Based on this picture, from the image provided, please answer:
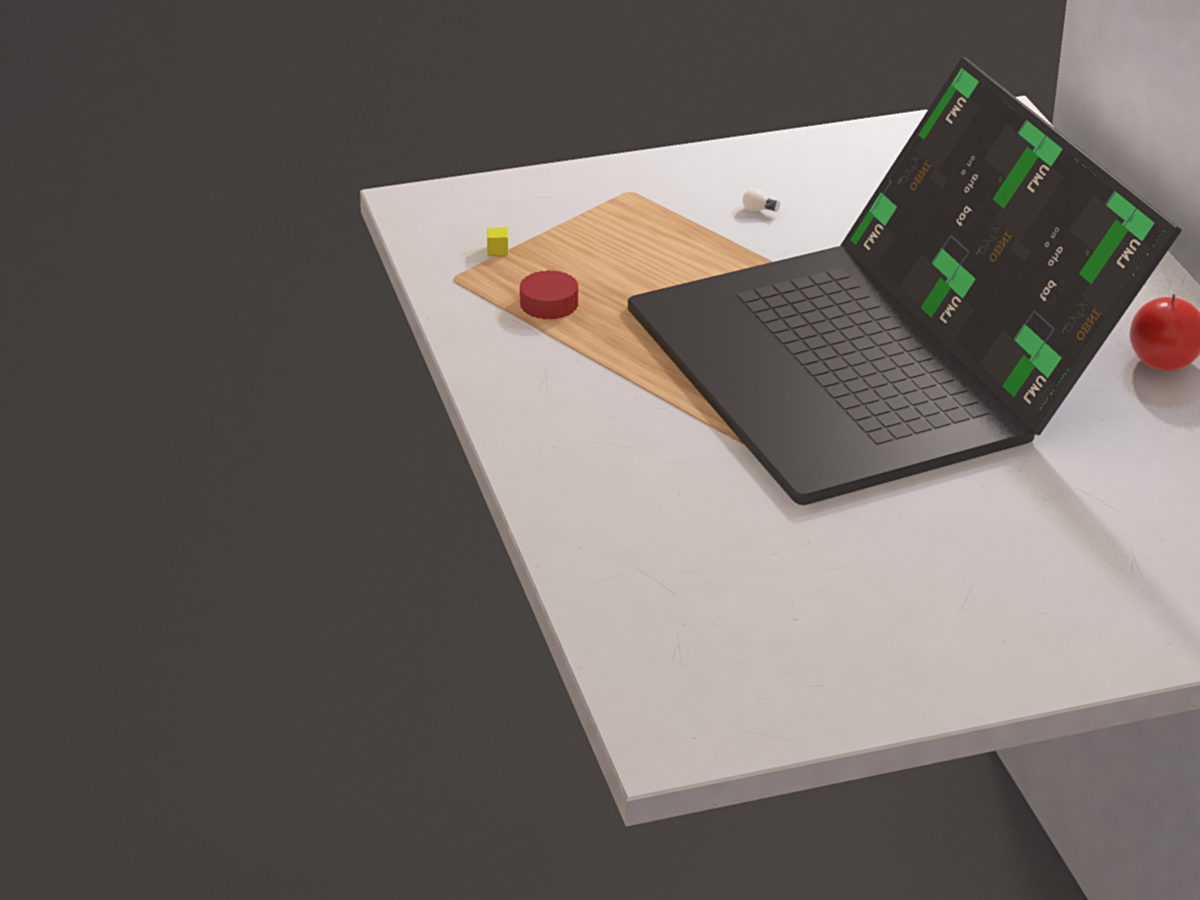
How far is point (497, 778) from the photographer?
10.401ft

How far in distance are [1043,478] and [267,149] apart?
2607 millimetres

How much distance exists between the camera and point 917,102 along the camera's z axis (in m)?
4.641

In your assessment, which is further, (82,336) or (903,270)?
(82,336)

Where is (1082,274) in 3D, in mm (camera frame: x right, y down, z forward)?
(413, -150, 2172)

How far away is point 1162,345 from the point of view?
223.2 cm

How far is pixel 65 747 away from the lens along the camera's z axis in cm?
321.6

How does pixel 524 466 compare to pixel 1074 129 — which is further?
pixel 1074 129

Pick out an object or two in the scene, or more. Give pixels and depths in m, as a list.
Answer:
- bulb (759, 201): 2.483 m
- laptop (922, 304): 2.313 m

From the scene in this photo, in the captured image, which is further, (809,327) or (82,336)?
(82,336)

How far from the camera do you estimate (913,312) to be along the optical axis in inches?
91.32

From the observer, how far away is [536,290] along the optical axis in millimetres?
2337

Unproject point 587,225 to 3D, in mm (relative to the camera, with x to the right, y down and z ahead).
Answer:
(-12, -219, 2473)

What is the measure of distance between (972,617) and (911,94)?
9.215 ft

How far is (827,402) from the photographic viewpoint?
220.3cm

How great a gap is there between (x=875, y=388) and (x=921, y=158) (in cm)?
26.9

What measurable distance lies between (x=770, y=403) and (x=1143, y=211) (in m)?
0.355

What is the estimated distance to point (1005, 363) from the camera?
2.213 m
